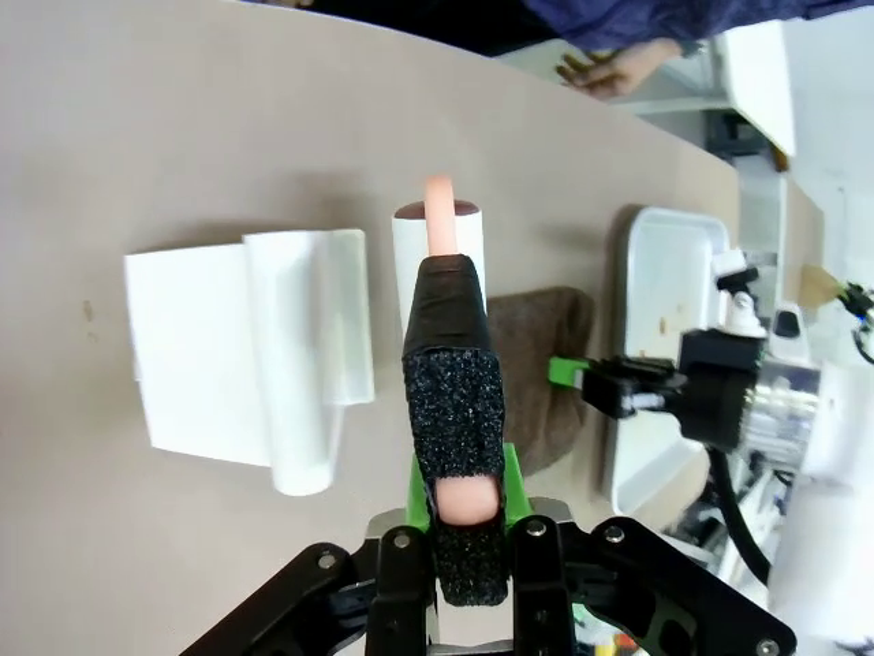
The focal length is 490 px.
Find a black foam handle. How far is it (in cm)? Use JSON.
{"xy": [447, 313], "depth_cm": 11.4}
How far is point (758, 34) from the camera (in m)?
0.84
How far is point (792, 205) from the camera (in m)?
1.54
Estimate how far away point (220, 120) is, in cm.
22.5
